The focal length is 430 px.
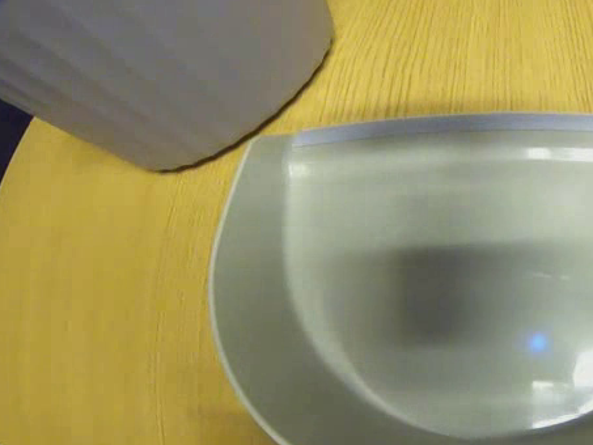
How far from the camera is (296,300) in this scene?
6.86 inches

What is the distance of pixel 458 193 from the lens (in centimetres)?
15.5

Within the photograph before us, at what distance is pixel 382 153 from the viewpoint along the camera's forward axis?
0.172m

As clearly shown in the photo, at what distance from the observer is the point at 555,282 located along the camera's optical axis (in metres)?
0.129

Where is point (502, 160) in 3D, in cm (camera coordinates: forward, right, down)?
(14.8, 7.7, -3.0)

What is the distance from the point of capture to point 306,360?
157mm

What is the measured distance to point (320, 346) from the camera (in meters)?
0.164

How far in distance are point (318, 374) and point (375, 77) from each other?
0.137 meters

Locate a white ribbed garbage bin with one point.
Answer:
[159, 25]

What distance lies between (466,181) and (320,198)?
63mm

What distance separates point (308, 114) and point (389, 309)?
9.7cm

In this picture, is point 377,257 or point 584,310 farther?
point 377,257

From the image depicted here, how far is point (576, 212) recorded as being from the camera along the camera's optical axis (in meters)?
0.132

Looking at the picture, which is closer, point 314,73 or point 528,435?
point 528,435

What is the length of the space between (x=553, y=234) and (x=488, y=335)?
0.167 feet

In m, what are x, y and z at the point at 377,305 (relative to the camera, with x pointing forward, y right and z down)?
(0.160, 0.032, 0.037)

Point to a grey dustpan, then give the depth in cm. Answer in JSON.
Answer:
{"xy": [492, 272], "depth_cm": 14.2}

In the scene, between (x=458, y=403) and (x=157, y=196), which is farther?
(x=157, y=196)

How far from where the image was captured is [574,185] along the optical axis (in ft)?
0.441
